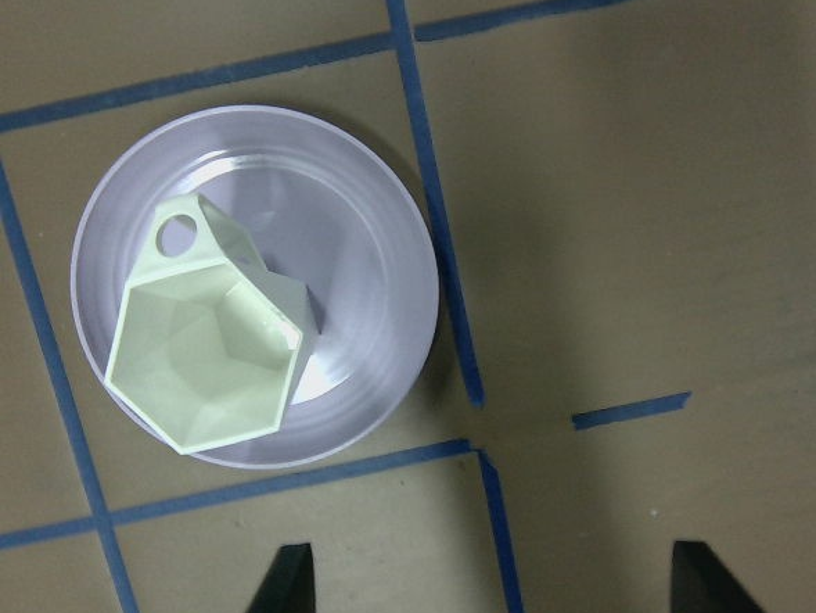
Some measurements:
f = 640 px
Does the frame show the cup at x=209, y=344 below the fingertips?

No.

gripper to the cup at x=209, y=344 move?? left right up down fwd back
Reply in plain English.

Should be 14.7 cm left, 2.4 cm up and 20.7 cm forward.

